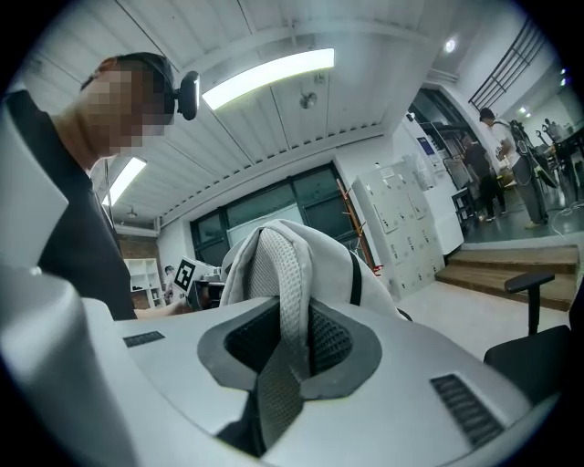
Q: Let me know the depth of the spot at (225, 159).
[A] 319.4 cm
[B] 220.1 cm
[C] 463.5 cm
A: [B] 220.1 cm
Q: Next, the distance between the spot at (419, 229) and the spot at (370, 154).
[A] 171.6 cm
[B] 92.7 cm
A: [A] 171.6 cm
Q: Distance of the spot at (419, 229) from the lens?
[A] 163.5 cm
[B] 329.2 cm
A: [A] 163.5 cm
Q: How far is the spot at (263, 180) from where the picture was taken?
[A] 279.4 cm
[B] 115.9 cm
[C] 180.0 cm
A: [A] 279.4 cm
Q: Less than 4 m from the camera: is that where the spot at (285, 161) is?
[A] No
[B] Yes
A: [B] Yes
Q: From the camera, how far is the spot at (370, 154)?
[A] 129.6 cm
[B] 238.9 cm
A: [B] 238.9 cm
